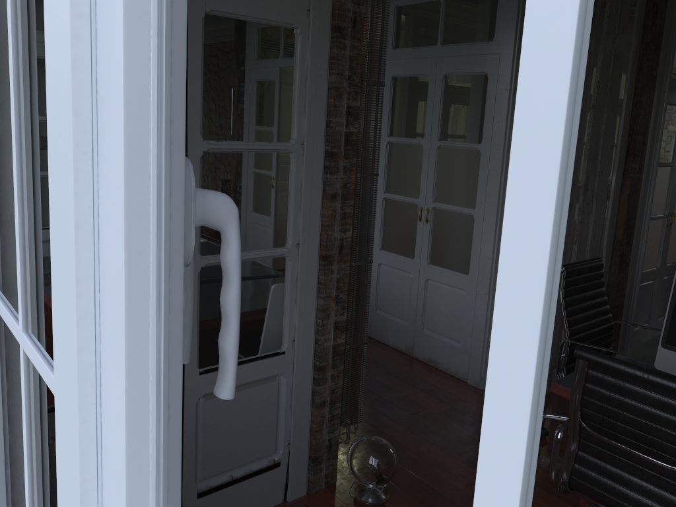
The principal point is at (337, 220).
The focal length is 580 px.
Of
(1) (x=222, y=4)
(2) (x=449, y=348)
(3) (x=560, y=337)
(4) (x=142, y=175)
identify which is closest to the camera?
(4) (x=142, y=175)

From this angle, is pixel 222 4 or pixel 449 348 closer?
pixel 222 4

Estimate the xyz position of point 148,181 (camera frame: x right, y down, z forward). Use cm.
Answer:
(-12, -3, 38)

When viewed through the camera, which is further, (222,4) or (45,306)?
(222,4)

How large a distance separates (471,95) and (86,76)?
3666 mm

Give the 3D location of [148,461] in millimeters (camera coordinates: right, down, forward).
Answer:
(-133, 169, 411)

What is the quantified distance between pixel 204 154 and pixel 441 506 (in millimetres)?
1905

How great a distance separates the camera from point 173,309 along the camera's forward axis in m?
0.40

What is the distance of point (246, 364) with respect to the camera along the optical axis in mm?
2387

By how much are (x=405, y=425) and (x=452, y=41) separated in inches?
97.6

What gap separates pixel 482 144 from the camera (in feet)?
12.4

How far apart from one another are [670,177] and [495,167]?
1.87m

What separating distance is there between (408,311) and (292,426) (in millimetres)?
1970

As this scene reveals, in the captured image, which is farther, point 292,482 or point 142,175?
point 292,482

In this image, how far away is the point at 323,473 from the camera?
2745 millimetres

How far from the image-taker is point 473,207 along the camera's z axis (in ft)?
12.7

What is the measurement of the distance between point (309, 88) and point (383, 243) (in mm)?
2384

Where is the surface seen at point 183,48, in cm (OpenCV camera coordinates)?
(-10, -11, 38)

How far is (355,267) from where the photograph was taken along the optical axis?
2.62m

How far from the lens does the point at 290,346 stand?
2521 mm

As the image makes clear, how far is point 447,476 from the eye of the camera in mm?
2909

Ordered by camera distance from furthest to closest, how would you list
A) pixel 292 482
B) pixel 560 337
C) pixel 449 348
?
pixel 560 337
pixel 449 348
pixel 292 482

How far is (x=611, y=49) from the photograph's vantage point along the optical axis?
3701mm
